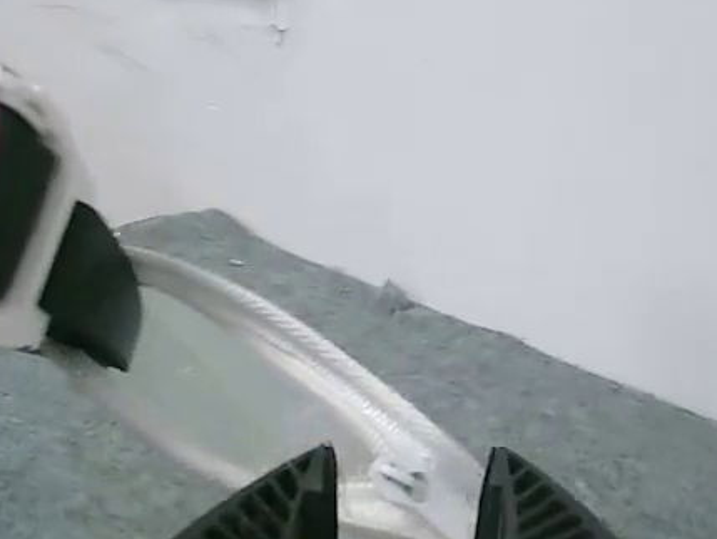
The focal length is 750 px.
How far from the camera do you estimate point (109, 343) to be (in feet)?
0.593

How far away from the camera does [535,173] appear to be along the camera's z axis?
45.9cm

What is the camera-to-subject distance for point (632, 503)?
1.149 ft

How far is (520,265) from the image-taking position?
1.578ft

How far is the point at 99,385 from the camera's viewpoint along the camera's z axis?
19.2cm

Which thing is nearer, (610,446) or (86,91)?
(610,446)

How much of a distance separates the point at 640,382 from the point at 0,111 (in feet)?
1.277

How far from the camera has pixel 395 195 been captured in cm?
54.2

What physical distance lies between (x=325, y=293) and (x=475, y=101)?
0.167 metres

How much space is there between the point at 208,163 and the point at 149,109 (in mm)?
90

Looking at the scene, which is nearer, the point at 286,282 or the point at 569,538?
the point at 569,538

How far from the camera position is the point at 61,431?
39.3cm

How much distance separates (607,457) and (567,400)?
0.049 meters

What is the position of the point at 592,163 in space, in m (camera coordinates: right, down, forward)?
(0.135, -0.061, 0.431)

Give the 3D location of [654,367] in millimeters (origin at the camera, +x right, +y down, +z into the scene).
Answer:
(174, 57, 432)

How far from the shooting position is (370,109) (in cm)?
54.0

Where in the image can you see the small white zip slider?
(403, 479)

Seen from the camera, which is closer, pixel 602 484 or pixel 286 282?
pixel 602 484
